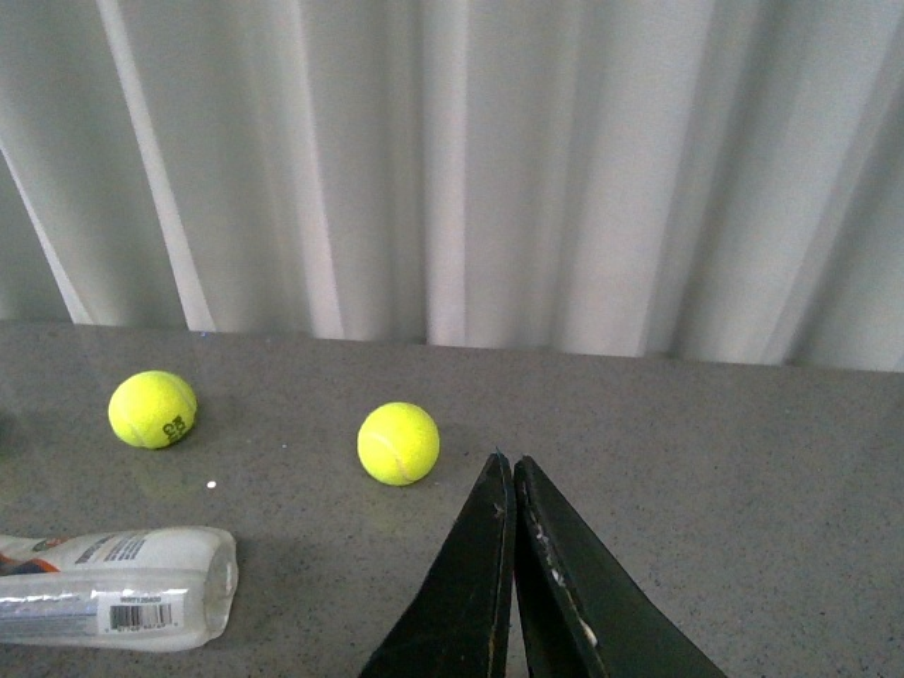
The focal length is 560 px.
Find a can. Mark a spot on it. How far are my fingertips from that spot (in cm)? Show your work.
Where the fingertips would meet: pixel (496, 472), depth ≈ 10.0 cm
Can: pixel (119, 586), depth ≈ 31.6 cm
Forward = object depth - fingertip depth = 31.6 - 10.0 = 21.6 cm
Right of the fingertips ≈ -19.7 cm
Down from the fingertips ≈ 11.4 cm
Distance = √(forward² + right² + down²) = √(21.6² + (-19.7)² + 11.4²) = 31.4 cm
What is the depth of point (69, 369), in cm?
62.2
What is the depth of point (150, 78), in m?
0.51
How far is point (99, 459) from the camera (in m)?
0.50
